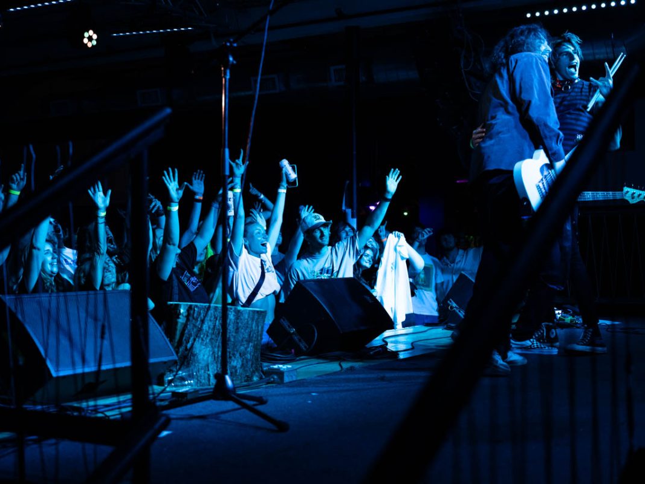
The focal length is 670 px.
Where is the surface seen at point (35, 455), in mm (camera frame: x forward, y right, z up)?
(2423, -1026, -763)

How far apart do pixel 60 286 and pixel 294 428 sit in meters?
2.90

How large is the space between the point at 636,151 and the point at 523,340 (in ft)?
23.7

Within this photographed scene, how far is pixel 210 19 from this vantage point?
420 inches

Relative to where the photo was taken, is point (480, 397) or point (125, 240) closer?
point (480, 397)

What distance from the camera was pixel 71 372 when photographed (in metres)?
3.24

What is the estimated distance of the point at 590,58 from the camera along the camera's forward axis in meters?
8.89

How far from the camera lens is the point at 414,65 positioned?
9.83 meters

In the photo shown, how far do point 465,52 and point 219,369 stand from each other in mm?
6367

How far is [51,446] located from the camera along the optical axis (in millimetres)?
2530

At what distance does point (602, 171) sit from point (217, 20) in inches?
252

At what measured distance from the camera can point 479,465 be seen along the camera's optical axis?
6.79 feet

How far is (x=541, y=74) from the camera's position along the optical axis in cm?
364

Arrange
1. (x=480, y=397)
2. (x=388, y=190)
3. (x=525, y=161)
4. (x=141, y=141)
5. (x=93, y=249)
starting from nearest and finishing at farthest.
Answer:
1. (x=141, y=141)
2. (x=480, y=397)
3. (x=525, y=161)
4. (x=93, y=249)
5. (x=388, y=190)

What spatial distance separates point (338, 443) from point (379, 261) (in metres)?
5.30

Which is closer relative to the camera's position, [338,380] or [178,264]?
[338,380]

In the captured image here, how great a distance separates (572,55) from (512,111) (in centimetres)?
113

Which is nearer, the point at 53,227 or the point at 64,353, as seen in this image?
the point at 64,353

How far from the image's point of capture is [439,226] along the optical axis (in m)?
12.3

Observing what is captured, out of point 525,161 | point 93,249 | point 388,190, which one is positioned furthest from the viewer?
point 388,190

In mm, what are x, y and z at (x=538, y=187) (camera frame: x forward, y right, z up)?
(3485, 1125, 282)

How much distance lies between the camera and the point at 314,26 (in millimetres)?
11160

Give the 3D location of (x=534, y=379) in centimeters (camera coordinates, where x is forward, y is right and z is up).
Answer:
(337, 107, -69)
